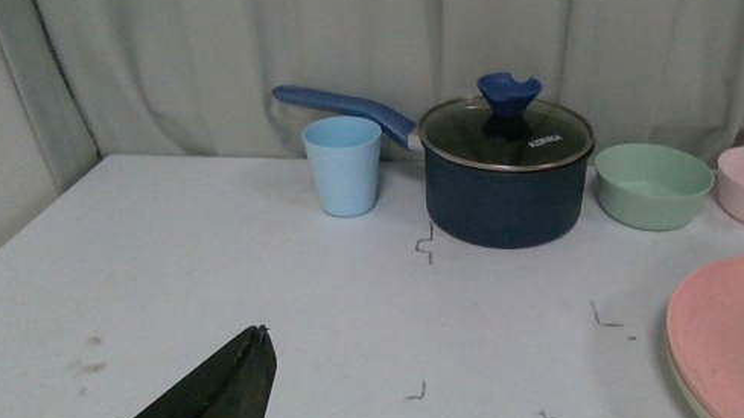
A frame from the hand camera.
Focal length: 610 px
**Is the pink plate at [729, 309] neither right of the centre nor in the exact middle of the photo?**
No.

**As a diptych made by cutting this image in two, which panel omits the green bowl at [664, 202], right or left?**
Left.

